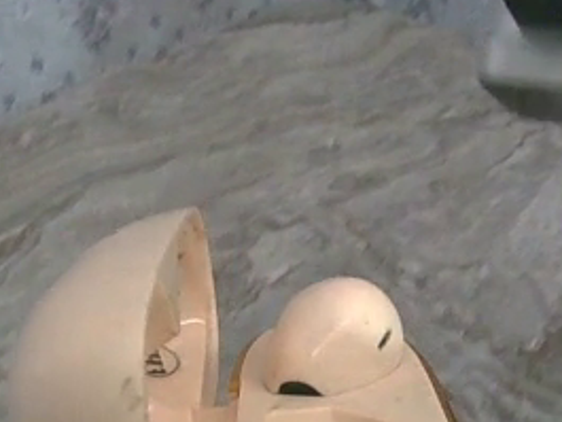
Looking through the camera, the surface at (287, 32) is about 0.71 metres away.
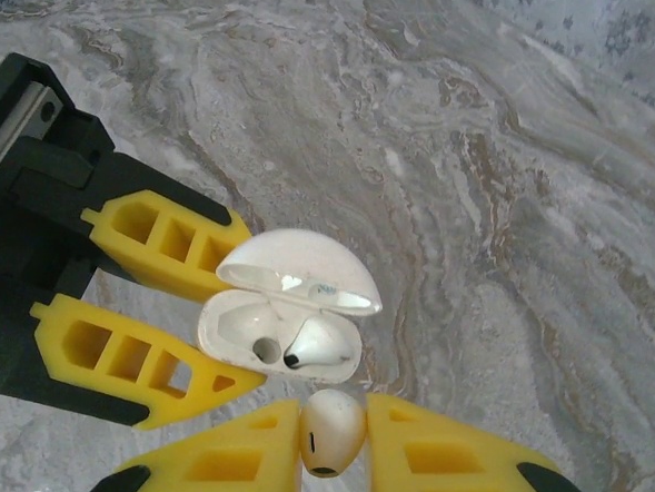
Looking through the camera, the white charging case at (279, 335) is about 0.12 metres away.
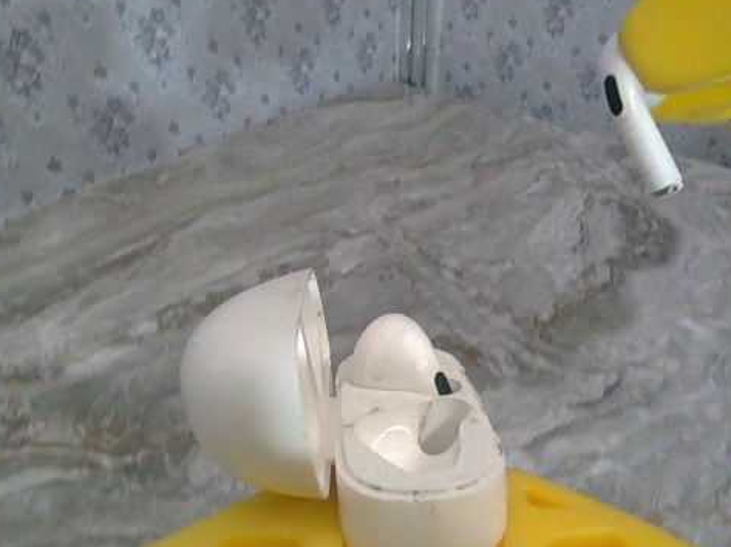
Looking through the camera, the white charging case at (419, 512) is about 0.06 metres away.
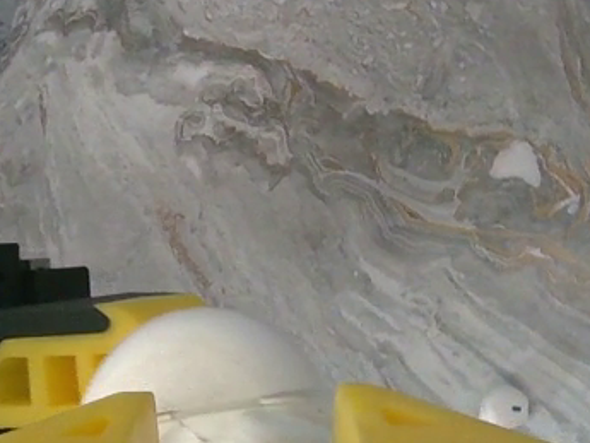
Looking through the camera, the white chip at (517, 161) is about 0.28 metres away.
